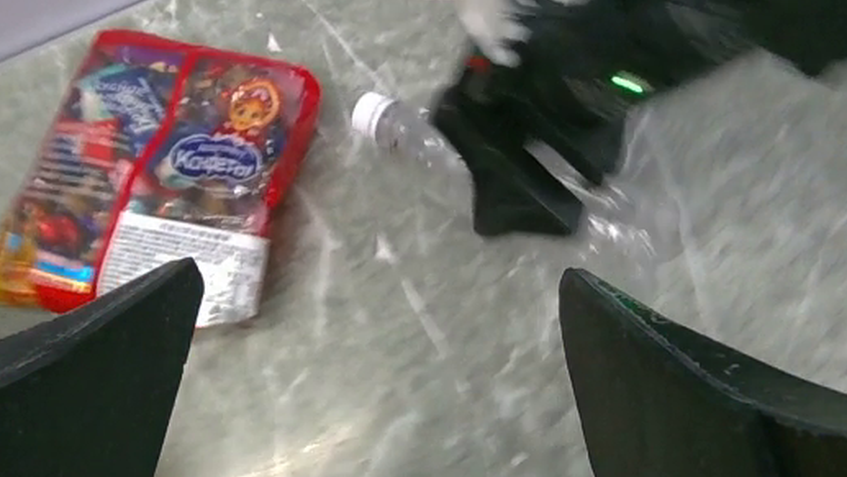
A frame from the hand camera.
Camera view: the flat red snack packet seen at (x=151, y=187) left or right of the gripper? Left
